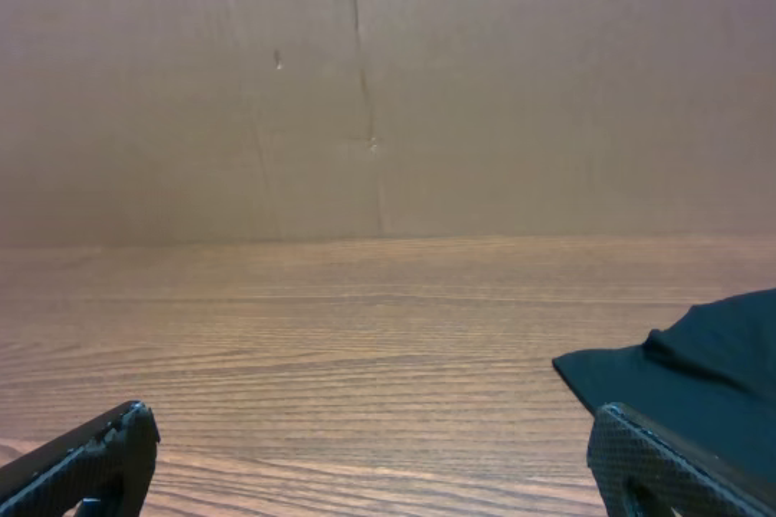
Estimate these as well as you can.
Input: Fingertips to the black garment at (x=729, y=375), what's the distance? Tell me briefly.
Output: roughly 357 millimetres
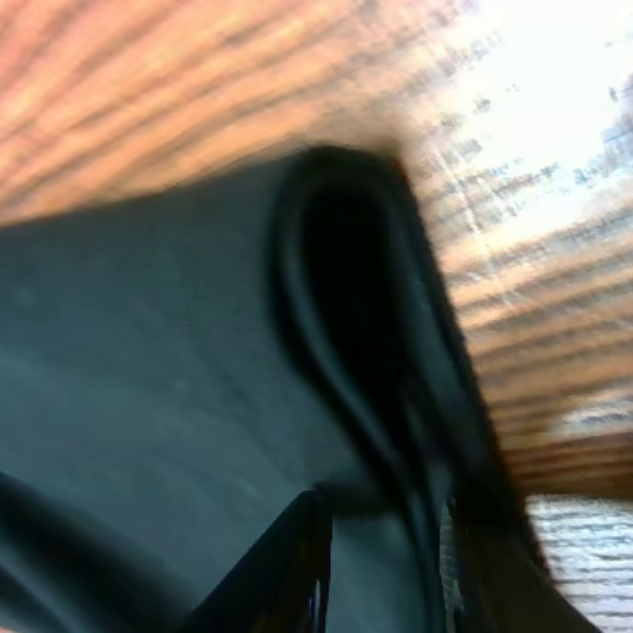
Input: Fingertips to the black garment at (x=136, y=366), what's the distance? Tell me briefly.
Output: roughly 68 millimetres
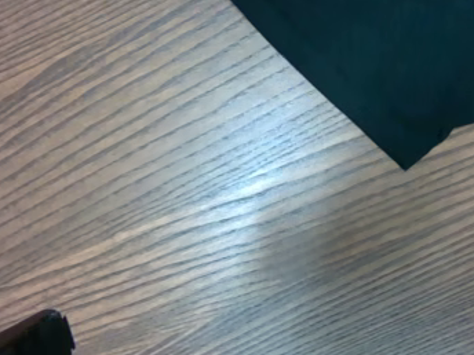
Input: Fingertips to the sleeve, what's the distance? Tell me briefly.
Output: roughly 230 millimetres
